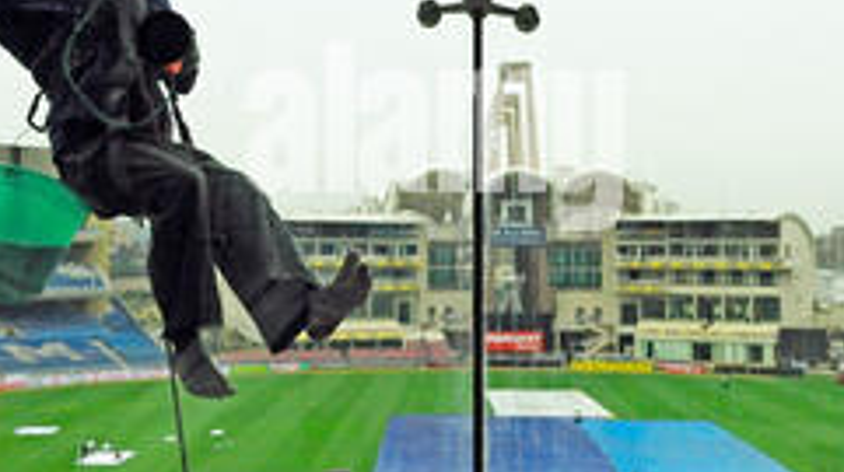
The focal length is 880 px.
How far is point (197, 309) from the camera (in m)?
2.314
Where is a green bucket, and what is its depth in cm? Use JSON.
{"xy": [15, 232], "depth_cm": 236.5}
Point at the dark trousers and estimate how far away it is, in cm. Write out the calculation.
Pixel: (201, 236)
Edge pixels: (99, 148), (302, 323)
Apparent size = √((302 − 99)² + (323 − 148)²) = 268 px
Physical size ≈ 72.2 cm
Depth = focal length × physical size ÷ apparent size = 880 × 72.2 ÷ 268 = 237.1 cm
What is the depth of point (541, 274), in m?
3.511
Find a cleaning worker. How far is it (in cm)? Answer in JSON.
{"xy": [134, 127], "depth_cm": 237.6}
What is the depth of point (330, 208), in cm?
316.2
